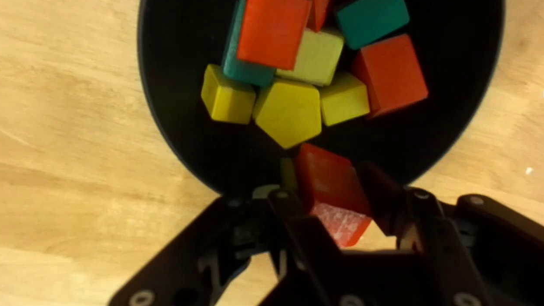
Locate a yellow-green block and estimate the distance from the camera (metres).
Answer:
(317, 56), 0.172 metres

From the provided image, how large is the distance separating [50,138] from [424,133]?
23.8 centimetres

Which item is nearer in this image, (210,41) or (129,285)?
(129,285)

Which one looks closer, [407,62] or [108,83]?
[407,62]

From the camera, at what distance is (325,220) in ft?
0.46

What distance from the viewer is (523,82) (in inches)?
9.31

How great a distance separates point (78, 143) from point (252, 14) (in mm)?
155

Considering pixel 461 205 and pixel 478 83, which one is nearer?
pixel 461 205

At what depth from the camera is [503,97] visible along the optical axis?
240 mm

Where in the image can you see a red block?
[334,182]

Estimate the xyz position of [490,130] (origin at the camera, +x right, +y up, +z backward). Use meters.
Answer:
(0.173, 0.018, -0.252)

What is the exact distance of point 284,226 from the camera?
3.90 inches

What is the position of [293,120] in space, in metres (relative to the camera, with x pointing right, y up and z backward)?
(0.012, 0.018, -0.181)

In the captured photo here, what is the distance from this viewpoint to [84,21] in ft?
0.61

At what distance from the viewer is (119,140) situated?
0.22 meters

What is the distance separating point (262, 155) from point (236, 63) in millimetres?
65

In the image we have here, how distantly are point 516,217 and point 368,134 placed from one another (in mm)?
106

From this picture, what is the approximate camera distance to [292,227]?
9.7cm

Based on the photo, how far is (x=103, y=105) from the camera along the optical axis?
20.9cm
